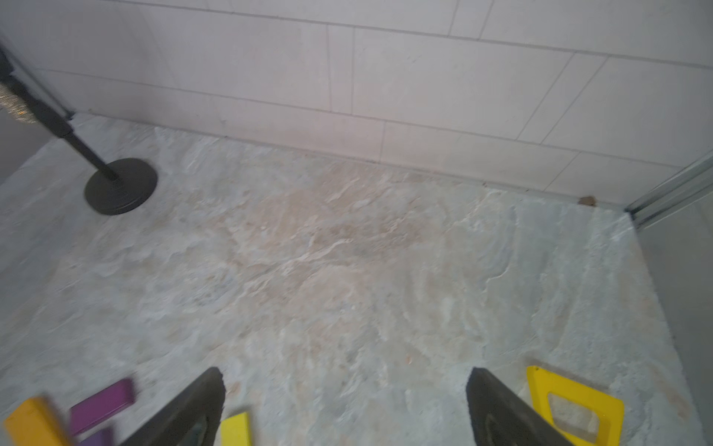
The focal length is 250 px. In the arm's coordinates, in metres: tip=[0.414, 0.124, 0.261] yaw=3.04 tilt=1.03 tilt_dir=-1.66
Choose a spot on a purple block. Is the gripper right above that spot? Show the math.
Purple block: pixel (102, 404)
Going straight down, the gripper lands at: (350, 398)
Offset right in the picture: about -0.293 m
Offset up in the picture: about -0.008 m
Picture right, in the arm's axes = (cos(yaw), sin(yaw)) = (cos(3.04), sin(3.04)) = (-0.995, 0.101)
Picture up, in the arm's axes = (-sin(yaw), cos(yaw)) = (-0.101, -0.995)
Move = offset right * picture right + offset up * picture up = -0.293 * (-0.995, 0.101) + (-0.008) * (-0.101, -0.995) = (0.292, -0.022) m
Target = tip + move = (0.414, 0.124) + (0.292, -0.022) = (0.706, 0.102) m
Distance to move = sqrt(0.292^2 + (-0.022)^2) = 0.293 m
Lined up (within 0.02 m)? 0.293 >= 0.02, so no
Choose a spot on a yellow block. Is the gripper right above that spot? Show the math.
Yellow block: pixel (235, 428)
Going straight down, the gripper lands at: (350, 398)
Offset right in the picture: about -0.130 m
Offset up in the picture: about -0.028 m
Picture right, in the arm's axes = (cos(yaw), sin(yaw)) = (cos(3.04), sin(3.04)) = (-0.995, 0.101)
Picture up, in the arm's axes = (-sin(yaw), cos(yaw)) = (-0.101, -0.995)
Move = offset right * picture right + offset up * picture up = -0.130 * (-0.995, 0.101) + (-0.028) * (-0.101, -0.995) = (0.132, 0.015) m
Target = tip + move = (0.414, 0.124) + (0.132, 0.015) = (0.546, 0.139) m
Distance to move = sqrt(0.132^2 + 0.015^2) = 0.133 m
Lined up (within 0.02 m)? 0.133 >= 0.02, so no
